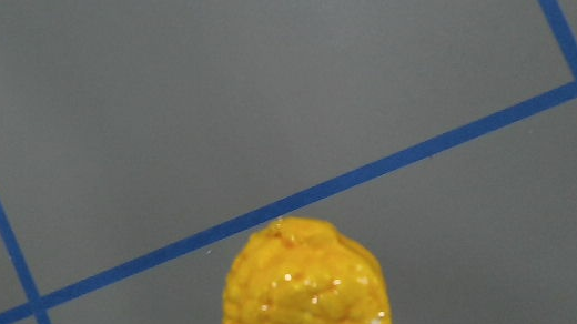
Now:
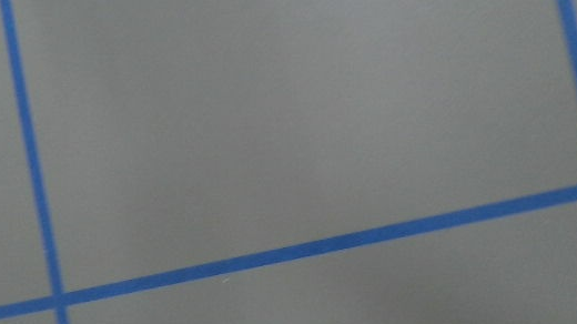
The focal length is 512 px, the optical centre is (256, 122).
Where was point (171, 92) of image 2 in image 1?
[241, 7]
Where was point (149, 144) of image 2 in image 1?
[236, 71]
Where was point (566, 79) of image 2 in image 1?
out of view
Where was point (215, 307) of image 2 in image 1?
[368, 218]
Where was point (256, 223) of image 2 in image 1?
[383, 113]
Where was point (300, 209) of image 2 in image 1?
[425, 81]
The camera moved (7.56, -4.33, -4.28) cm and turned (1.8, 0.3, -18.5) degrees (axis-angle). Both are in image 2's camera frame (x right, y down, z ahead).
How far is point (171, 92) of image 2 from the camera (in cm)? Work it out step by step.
Same point in image 1: (241, 7)
Lens distortion: small
With the camera's turn undone = (241, 7) rotated by (-1.8, -0.3, 18.5) degrees = (273, 24)
Disparity in x = 273 − 171 = 102 px
Pixels from centre = 273 − 256 = 17 px
Depth = (focal length × move right − pixels from centre × move ahead) / disparity = (512 × 7.56 − 17 × (-4.28)) / 102 = (3870.72 − (-72.76)) / 102 = 3943.48 / 102 = 38.7 cm
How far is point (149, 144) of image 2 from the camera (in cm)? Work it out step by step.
Same point in image 1: (236, 71)
Lens distortion: small
With the camera's turn undone = (236, 71) rotated by (-1.8, -0.3, 18.5) degrees = (248, 83)
Disparity in x = 248 − 149 = 99 px
Pixels from centre = 248 − 256 = -8 px
Depth = (focal length × move right − pixels from centre × move ahead) / disparity = (512 × 7.56 − (-8) × (-4.28)) / 99 = (3870.72 − 34.24) / 99 = 3836.48 / 99 = 38.8 cm
